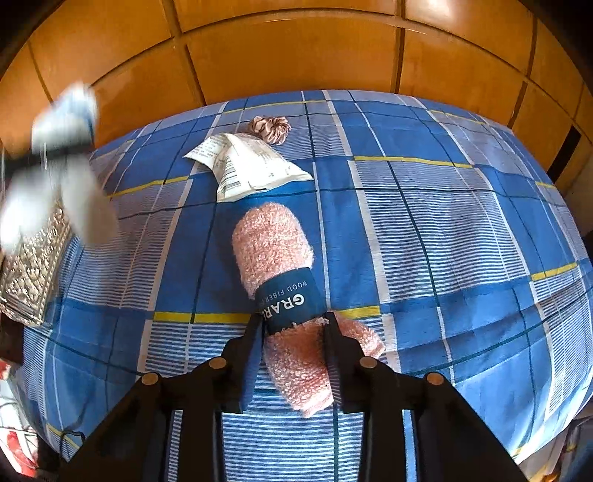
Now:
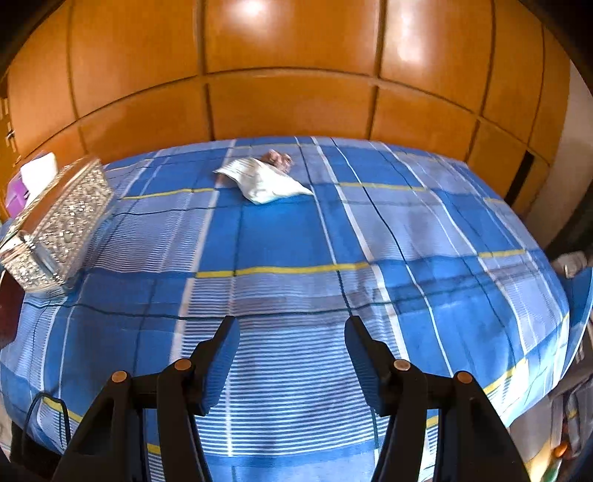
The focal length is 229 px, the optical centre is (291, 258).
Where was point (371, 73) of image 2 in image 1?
[392, 12]
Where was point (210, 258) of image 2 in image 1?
[169, 291]
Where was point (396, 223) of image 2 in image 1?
[431, 226]
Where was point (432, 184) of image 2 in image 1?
[479, 158]
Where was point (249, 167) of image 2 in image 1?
[223, 146]
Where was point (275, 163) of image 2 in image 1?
[262, 134]
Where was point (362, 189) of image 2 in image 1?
[386, 165]
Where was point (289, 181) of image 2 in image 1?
[275, 163]
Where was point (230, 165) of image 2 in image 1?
[202, 145]
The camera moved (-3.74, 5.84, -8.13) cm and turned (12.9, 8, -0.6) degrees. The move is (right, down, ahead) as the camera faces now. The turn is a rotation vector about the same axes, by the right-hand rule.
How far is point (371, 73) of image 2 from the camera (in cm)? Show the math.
Same point in image 1: (392, 12)
Lens distortion: too large to triangulate
Depth: about 37.2 cm
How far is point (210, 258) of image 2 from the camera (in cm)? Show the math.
Same point in image 1: (169, 291)
Lens distortion: too large to triangulate
Depth: about 21.7 cm
